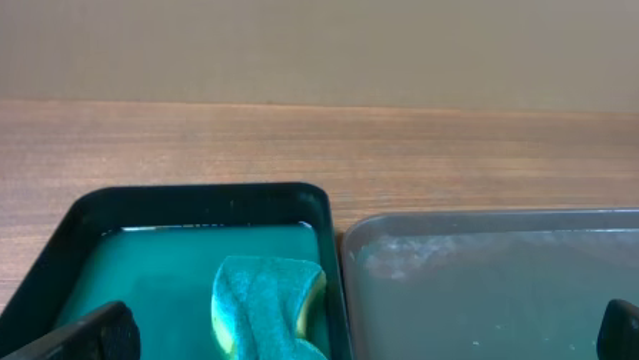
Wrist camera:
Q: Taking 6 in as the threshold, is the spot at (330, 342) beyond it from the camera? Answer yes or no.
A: yes
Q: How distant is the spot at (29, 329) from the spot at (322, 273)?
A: 6.7 in
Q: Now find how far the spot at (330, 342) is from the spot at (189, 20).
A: 16.3 in
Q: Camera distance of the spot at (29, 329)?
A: 11.2 in
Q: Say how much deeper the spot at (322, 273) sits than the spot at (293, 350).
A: 2.0 in
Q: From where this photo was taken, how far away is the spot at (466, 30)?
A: 21.9 in
